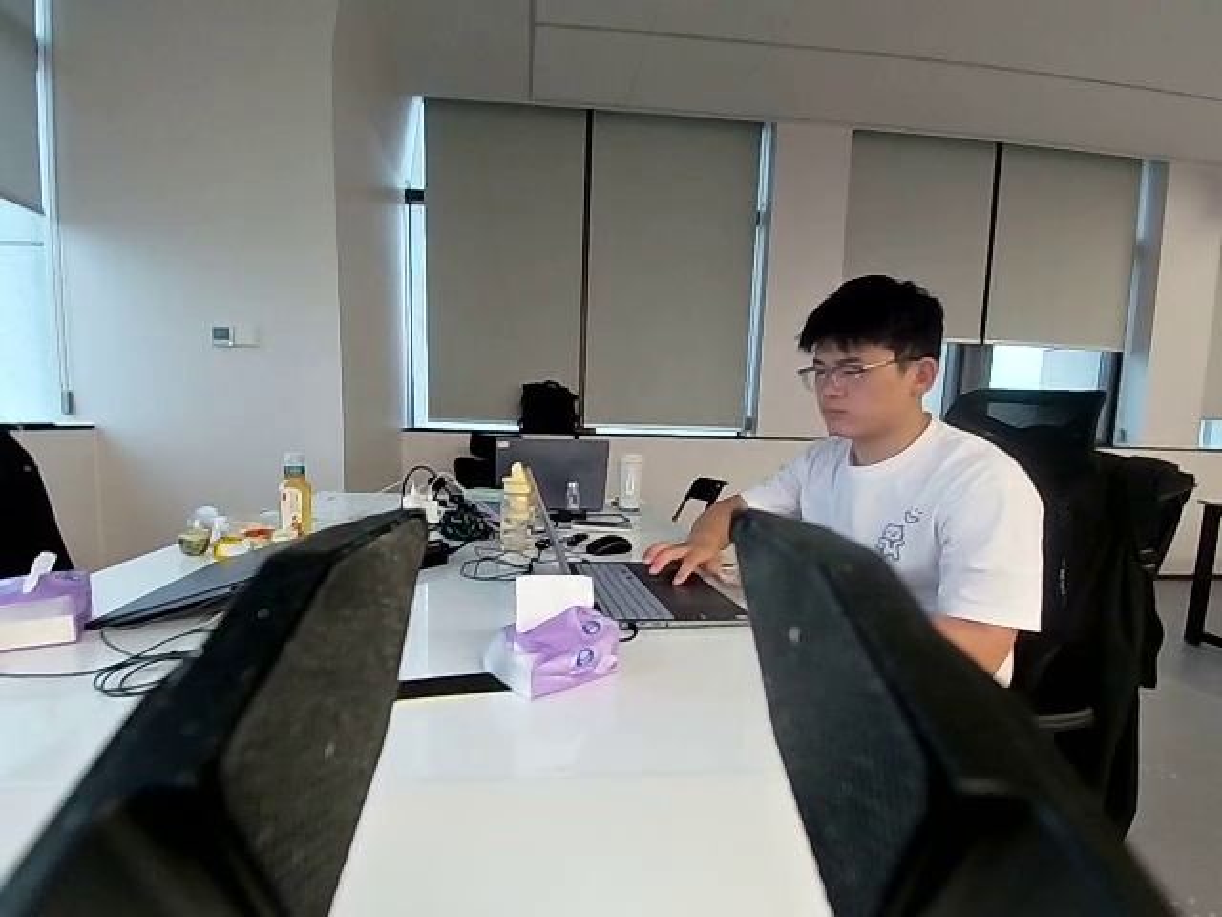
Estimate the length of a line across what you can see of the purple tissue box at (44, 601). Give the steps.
Actual size ≈ 8.5 cm
Edge pixels: (42, 575), (48, 645)
Size in pixels = sqrt((48 - 42)^2 + (645 - 575)^2) = 70 px
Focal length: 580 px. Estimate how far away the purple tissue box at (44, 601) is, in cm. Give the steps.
Distance = focal length * actual size / size in pixels = 580 * 8.5 / 70 = 70.4 cm
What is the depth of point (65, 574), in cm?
72.0
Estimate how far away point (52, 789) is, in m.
0.410
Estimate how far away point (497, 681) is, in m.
0.612
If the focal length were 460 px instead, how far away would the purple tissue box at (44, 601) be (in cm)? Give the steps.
Distance = focal length * actual size / size in pixels = 460 * 8.5 / 70 = 55.9 cm
